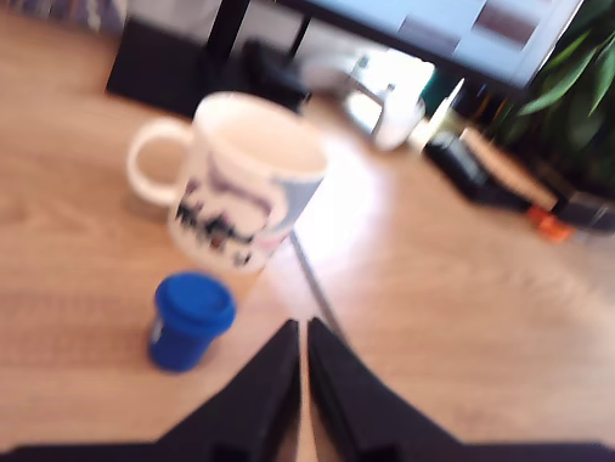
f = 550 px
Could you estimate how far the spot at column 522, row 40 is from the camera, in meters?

0.498 m or so.

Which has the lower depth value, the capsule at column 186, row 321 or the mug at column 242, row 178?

The capsule is nearer.

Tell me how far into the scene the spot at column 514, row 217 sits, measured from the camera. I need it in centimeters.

60.8 cm.

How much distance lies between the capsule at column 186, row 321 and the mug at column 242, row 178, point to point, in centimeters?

roughly 8.6 cm

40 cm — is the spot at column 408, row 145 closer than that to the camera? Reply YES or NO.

NO

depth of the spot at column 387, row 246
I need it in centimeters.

The spot at column 387, row 246 sits about 44.2 cm away.

